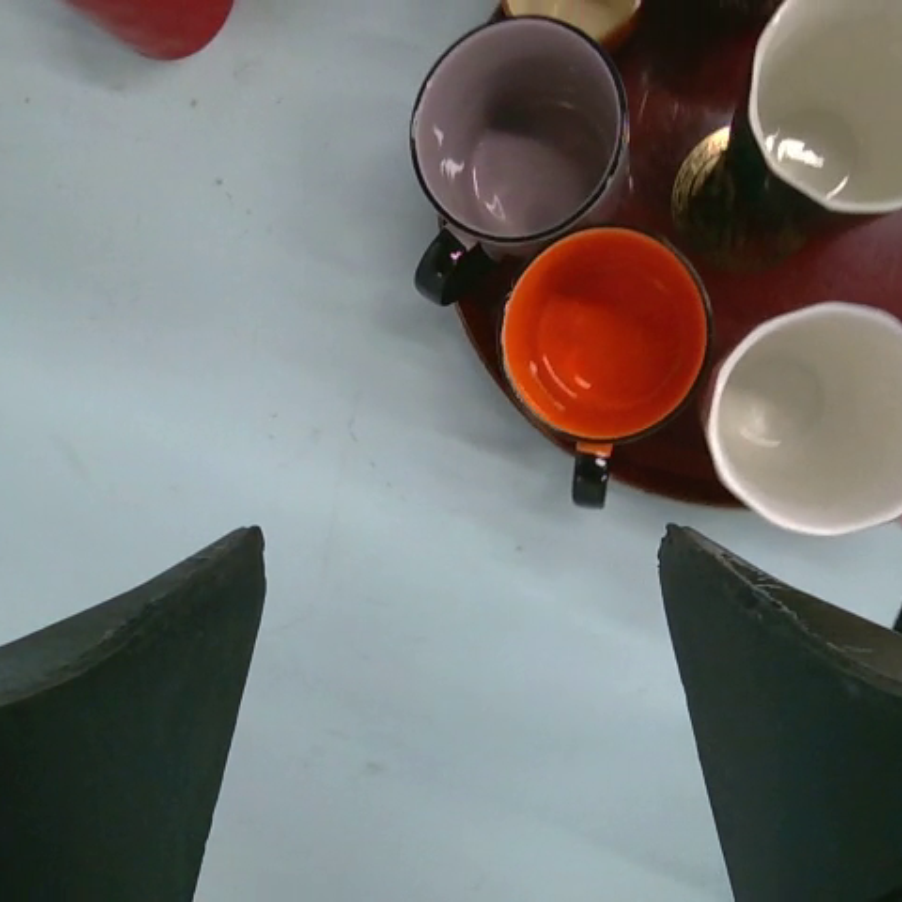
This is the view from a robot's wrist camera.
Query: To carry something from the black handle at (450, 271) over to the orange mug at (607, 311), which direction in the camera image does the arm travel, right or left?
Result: Right
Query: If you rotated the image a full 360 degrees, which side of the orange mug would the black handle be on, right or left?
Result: Left
